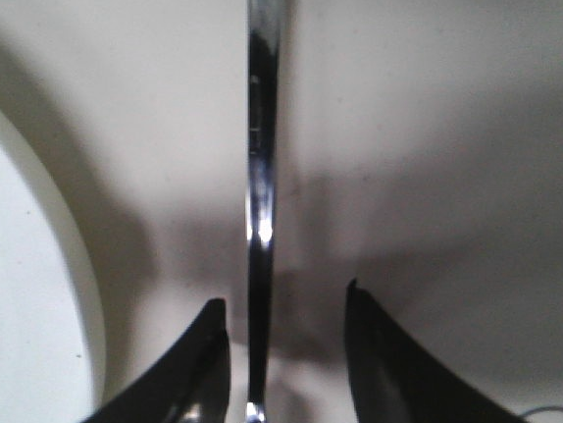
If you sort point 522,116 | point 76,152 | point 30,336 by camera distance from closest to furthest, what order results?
point 522,116 → point 76,152 → point 30,336

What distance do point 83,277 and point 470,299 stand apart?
3.96 inches

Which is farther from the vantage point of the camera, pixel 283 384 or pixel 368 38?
pixel 283 384

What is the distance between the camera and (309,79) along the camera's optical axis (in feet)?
0.37

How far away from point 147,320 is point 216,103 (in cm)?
6.3

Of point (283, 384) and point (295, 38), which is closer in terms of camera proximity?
point (295, 38)

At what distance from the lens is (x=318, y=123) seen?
0.11 meters

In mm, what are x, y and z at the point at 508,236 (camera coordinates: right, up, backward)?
(52, -6, -111)

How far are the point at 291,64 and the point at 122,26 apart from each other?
0.134ft

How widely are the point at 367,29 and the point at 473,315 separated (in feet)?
0.23

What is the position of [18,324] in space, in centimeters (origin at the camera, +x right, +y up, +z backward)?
(-7.8, -3.3, -14.5)

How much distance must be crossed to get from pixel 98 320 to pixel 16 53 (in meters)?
0.07

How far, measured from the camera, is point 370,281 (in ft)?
0.40

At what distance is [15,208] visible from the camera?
13.3cm

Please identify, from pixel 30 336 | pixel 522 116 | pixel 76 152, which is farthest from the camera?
pixel 30 336

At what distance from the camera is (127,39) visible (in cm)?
11.3

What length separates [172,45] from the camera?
0.11 m

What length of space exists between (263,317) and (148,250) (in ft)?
0.12

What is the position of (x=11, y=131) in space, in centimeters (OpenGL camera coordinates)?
(-6.9, 2.1, -12.4)

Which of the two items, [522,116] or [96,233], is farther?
[96,233]

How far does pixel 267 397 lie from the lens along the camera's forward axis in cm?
13.5

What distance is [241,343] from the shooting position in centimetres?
13.1

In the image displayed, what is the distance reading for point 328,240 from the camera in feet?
0.40
